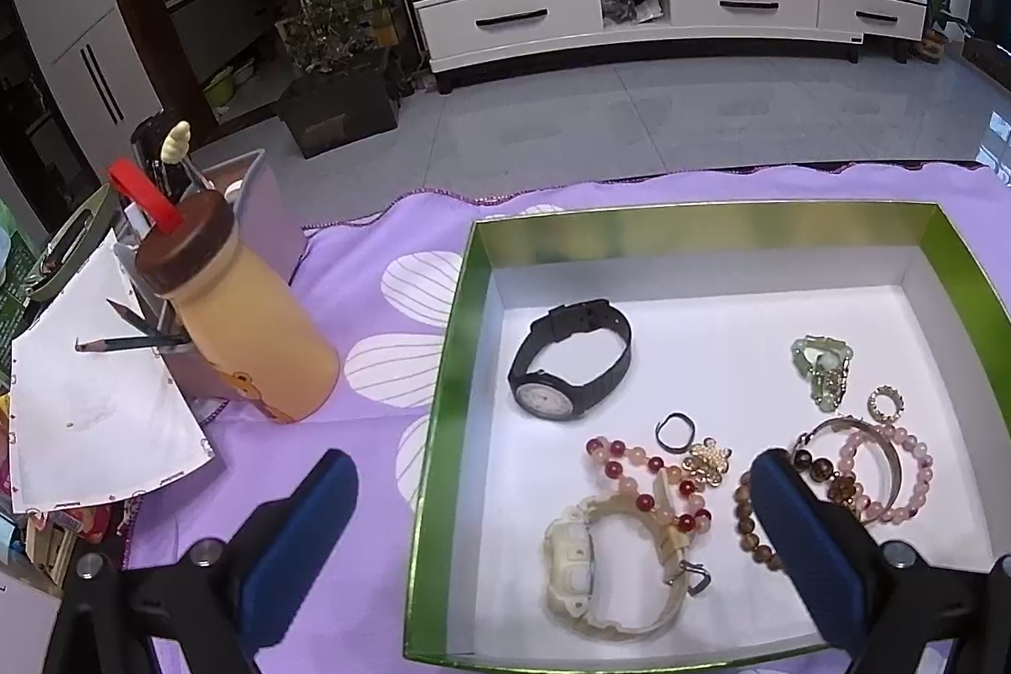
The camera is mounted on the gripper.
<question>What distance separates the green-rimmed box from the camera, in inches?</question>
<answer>10.9 inches.</answer>
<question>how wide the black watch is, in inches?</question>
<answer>3.0 inches.</answer>
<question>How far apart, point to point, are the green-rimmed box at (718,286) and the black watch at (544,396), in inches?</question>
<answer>4.9 inches.</answer>
